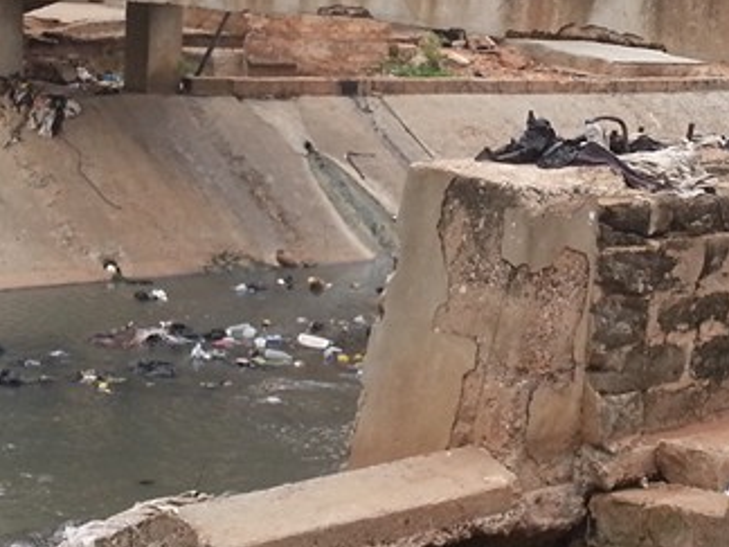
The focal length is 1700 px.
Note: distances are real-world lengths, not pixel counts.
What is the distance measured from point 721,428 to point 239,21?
49.4 feet

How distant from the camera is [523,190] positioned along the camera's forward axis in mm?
5600

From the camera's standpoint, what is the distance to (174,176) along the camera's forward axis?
52.0 ft

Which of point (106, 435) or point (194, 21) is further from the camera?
point (194, 21)

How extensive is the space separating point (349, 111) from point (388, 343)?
1212cm

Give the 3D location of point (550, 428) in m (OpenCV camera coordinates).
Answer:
(0.62, 0.52, 5.68)

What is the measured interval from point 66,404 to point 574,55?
42.6 feet

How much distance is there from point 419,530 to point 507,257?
3.22 feet

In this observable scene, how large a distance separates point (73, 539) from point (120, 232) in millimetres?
9559

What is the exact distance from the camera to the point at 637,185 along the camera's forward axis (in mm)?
5866

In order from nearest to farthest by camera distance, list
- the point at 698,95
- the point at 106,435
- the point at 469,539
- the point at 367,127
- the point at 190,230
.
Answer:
the point at 469,539 → the point at 106,435 → the point at 190,230 → the point at 367,127 → the point at 698,95

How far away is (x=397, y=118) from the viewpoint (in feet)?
60.4

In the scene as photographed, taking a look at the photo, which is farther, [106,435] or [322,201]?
[322,201]

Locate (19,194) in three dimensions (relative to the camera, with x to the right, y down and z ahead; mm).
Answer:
(-2936, -683, 14762)

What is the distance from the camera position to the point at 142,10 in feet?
55.5

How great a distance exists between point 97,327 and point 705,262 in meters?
7.45

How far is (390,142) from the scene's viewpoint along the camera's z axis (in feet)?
58.8

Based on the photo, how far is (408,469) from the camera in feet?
18.2

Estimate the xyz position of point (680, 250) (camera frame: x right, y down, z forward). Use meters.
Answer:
(1.11, -0.08, 5.90)

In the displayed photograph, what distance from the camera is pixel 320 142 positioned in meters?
17.4

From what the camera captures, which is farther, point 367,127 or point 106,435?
point 367,127

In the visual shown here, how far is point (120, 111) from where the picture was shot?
1640cm

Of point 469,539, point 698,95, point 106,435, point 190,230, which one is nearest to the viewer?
point 469,539
